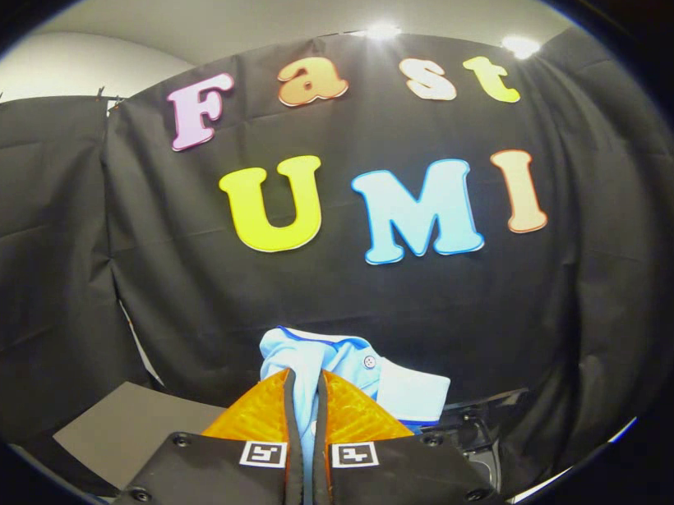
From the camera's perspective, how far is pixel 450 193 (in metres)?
0.75

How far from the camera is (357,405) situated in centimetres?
9.8

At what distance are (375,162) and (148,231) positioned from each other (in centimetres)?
77.6

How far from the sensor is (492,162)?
721mm

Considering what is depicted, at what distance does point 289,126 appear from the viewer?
30.62 inches

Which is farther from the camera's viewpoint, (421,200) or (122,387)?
(421,200)

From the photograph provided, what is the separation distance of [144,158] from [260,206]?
19.77 inches

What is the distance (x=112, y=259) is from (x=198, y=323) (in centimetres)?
41.5

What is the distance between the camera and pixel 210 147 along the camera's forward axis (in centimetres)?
77.6

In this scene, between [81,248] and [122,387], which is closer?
[122,387]

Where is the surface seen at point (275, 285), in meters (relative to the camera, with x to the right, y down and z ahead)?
(-0.195, 0.120, 0.838)

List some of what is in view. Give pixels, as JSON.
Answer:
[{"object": "light-blue shirt", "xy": [346, 366]}, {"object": "flat grey panel", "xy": [123, 438]}, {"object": "black cloth wall", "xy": [25, 286]}]

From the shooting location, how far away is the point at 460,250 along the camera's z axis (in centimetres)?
76.1

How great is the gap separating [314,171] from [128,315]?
2.810ft

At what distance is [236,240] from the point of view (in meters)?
0.82

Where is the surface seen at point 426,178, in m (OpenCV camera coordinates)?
(0.271, -0.255, 0.753)

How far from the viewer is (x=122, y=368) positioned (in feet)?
2.04

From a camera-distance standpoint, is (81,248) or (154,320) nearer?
(81,248)
